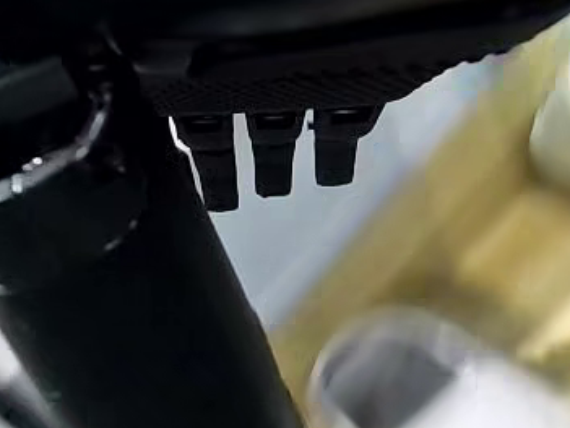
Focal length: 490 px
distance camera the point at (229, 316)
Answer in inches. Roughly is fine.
3 in
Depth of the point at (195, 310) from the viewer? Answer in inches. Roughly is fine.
3 in
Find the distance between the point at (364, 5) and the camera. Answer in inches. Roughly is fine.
2 in
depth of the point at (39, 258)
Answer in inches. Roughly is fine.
2 in
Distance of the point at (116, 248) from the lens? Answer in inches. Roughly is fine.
2 in
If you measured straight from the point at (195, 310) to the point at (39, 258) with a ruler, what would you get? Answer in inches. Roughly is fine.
1 in
